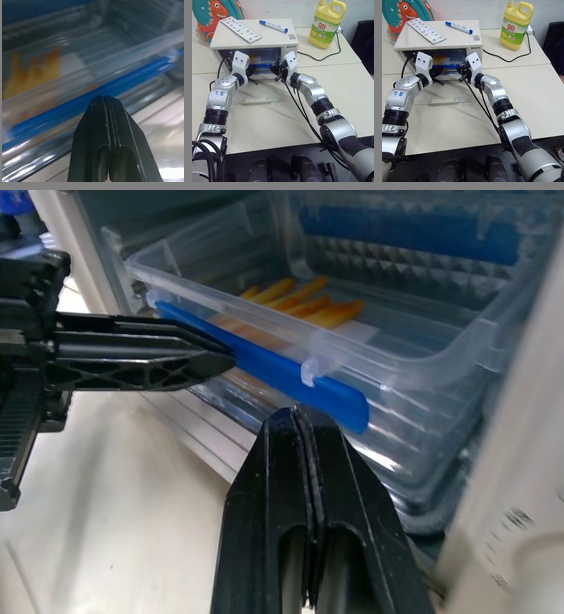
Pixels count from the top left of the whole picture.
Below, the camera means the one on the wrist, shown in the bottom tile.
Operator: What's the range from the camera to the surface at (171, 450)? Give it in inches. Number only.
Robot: 9.7
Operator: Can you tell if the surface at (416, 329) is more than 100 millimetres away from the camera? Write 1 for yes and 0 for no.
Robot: 1
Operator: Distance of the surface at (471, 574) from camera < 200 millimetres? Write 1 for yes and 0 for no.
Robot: 1
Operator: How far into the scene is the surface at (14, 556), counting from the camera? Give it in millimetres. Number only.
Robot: 195
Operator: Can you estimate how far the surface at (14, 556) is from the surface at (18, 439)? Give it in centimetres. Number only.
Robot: 12.2
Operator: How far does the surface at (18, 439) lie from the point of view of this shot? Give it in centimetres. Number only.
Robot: 12.0
